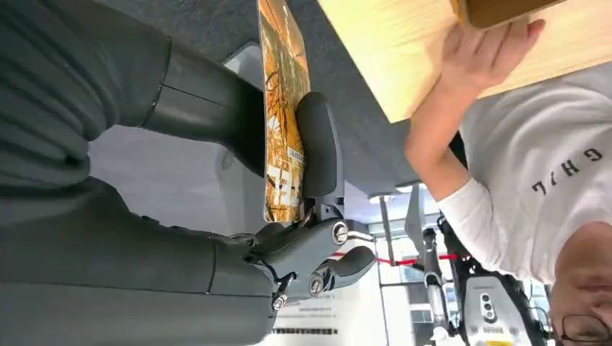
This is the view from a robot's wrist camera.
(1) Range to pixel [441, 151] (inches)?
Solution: 24.1 inches.
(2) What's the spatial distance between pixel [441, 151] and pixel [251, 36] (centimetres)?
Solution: My estimate is 103.8 centimetres.
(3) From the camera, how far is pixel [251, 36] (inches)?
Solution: Looks like 52.6 inches.
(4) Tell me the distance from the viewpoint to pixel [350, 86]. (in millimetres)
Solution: It's 1737 millimetres away.
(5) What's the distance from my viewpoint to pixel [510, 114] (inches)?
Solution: Approximately 27.9 inches.
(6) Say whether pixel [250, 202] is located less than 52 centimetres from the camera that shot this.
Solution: no
